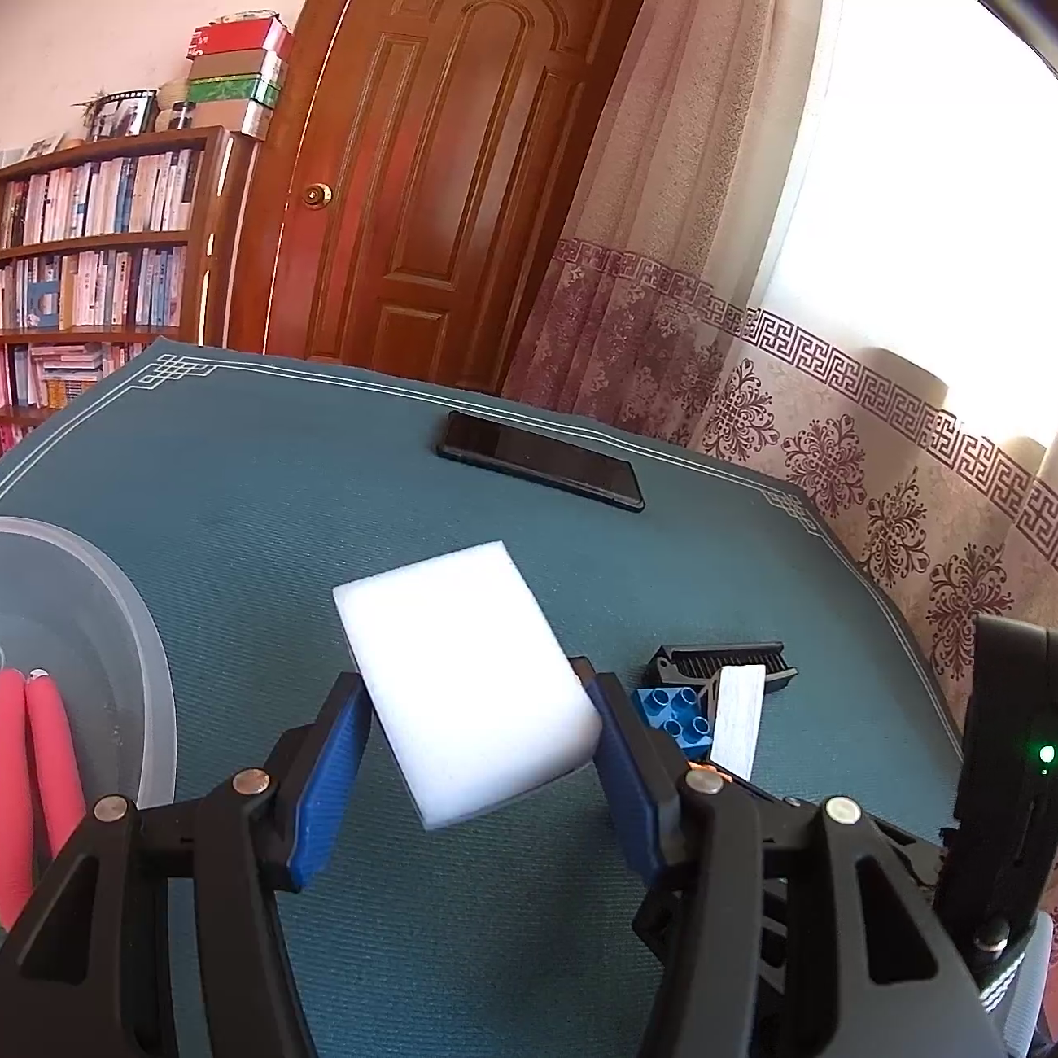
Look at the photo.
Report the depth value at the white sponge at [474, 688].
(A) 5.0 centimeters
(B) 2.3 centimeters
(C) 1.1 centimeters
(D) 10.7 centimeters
(D)
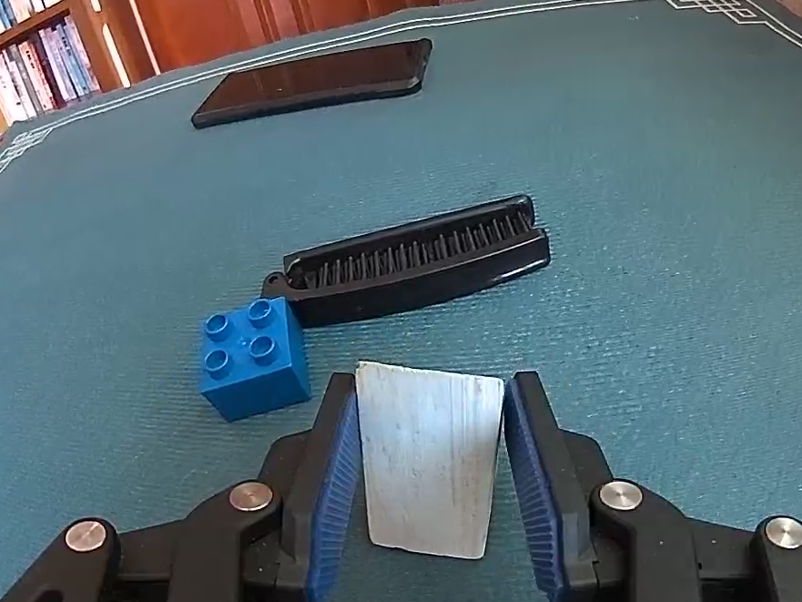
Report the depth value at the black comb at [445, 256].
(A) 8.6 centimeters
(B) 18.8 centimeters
(B)
